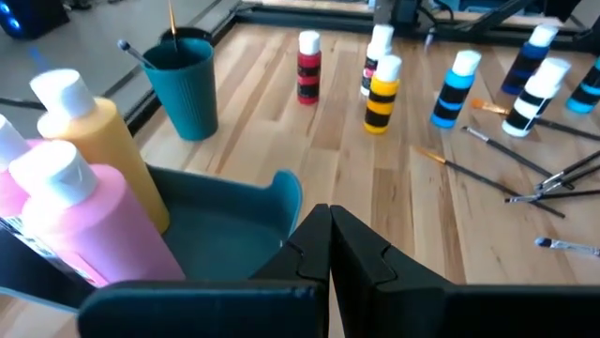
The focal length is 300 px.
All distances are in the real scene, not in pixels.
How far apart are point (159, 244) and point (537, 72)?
44.8 cm

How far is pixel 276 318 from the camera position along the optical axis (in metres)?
0.035

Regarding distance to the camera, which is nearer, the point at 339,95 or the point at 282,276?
the point at 282,276

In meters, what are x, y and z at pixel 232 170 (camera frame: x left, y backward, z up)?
(0.084, -0.365, 0.001)

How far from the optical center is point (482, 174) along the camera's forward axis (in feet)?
1.187

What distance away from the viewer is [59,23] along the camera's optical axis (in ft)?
9.592

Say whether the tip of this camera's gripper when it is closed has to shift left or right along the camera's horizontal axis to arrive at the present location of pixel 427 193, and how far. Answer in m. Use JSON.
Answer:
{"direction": "right", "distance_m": 0.131}

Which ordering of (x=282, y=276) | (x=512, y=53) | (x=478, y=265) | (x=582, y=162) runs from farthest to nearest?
(x=512, y=53) > (x=582, y=162) > (x=478, y=265) > (x=282, y=276)

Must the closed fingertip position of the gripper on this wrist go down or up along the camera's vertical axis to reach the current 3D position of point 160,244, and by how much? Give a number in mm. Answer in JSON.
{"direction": "down", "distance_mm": 32}

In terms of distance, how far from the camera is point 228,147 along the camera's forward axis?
0.392 meters

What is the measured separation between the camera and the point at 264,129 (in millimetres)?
418

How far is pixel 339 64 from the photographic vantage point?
55.0 centimetres

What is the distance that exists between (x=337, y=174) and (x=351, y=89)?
0.192 metres

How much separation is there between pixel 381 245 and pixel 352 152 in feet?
1.049

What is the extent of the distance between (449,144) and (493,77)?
223 millimetres

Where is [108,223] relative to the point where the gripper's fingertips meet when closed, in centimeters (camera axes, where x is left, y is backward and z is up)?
(11.2, -4.9, -0.8)

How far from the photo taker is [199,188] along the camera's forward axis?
29.5cm

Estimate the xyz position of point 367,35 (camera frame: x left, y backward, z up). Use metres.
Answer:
(-0.140, -0.640, 0.288)

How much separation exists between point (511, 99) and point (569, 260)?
0.937 feet

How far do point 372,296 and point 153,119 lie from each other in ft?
1.464

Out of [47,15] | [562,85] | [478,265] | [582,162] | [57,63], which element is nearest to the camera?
[478,265]

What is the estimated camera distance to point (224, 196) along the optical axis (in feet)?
0.966

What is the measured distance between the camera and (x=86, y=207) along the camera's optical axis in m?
0.153

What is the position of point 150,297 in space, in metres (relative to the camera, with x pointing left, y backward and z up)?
(0.017, -0.034, -0.014)

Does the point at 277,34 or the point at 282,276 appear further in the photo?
the point at 277,34

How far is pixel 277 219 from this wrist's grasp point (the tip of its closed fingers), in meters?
0.188

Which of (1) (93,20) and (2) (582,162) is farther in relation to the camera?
(1) (93,20)
